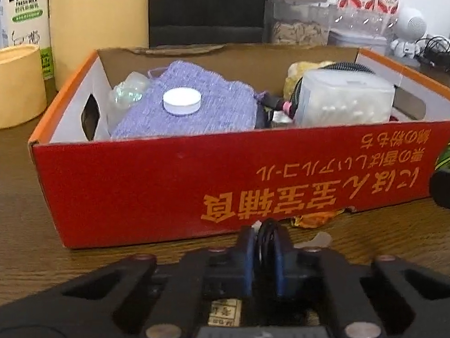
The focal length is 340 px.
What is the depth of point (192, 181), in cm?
17.4
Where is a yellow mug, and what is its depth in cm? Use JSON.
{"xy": [7, 78], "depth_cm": 28.5}
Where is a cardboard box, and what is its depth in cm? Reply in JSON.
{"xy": [133, 191], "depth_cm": 16.6}
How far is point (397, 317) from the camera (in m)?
0.068
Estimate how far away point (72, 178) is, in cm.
15.2
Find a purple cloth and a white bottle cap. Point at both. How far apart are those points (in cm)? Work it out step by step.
Purple cloth: pixel (227, 102), depth ≈ 26.9 cm
White bottle cap: pixel (179, 100), depth ≈ 25.2 cm
Gap in the image plane ≈ 3.5 cm
Depth gap = 26.9 - 25.2 = 1.7 cm
Total distance = sqrt(gap in the image plane^2 + depth gap^2) = sqrt(3.5^2 + 1.7^2) = 3.9 cm
